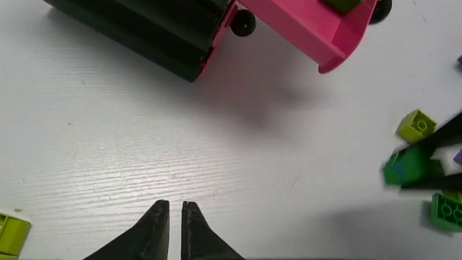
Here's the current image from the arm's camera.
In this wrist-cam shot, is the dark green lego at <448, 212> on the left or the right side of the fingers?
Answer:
From what I can see, right.
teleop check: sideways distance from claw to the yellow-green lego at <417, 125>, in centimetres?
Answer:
29.3 cm to the right, roughly.
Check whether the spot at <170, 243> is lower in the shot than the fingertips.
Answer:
Yes.
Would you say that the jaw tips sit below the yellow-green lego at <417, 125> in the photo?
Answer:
Yes.
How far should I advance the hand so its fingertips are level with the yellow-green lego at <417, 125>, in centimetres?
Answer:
Looks like 22.9 cm.
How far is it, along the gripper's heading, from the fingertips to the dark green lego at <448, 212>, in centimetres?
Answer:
Approximately 13.1 cm.
